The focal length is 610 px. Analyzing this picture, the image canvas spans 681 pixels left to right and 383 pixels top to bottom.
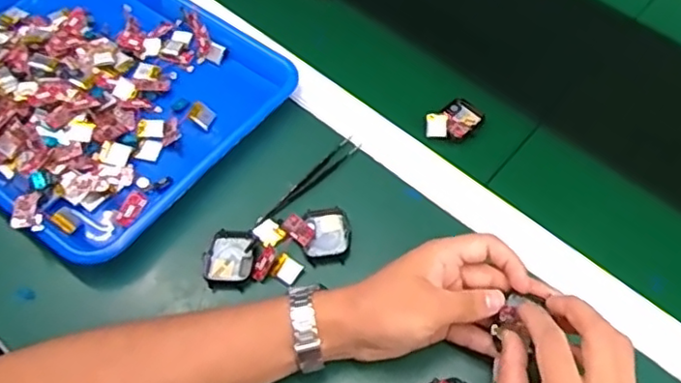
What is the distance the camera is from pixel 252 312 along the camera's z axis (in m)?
0.419

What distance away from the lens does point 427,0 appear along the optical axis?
127.8cm

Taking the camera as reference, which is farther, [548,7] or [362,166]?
[548,7]

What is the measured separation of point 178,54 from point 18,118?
14.5 centimetres

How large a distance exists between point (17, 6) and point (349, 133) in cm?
37.3

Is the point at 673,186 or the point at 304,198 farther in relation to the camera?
the point at 673,186

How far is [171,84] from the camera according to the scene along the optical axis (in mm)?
580

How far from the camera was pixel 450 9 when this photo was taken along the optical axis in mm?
1264

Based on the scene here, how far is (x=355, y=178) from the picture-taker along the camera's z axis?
54.2cm

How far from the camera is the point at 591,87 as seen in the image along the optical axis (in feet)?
3.830

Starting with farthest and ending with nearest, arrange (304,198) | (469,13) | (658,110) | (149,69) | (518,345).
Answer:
(469,13)
(658,110)
(149,69)
(304,198)
(518,345)

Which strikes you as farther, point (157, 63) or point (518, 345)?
point (157, 63)

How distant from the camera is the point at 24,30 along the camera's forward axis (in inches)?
23.75

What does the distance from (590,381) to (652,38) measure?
36.47 inches

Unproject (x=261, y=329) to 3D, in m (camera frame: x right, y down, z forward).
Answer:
(-0.049, 0.088, 0.413)

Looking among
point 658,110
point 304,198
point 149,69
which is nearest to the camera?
point 304,198

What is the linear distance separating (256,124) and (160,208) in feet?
0.347

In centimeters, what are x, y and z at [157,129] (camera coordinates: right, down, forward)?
(-15.9, -5.7, 55.6)

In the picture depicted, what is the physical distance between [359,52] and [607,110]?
26.78 inches

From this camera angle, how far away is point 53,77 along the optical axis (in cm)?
56.6

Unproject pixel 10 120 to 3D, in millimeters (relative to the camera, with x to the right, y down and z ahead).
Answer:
(-270, -61, 536)

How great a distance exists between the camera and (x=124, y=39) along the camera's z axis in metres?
0.591

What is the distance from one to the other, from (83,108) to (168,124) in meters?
0.073
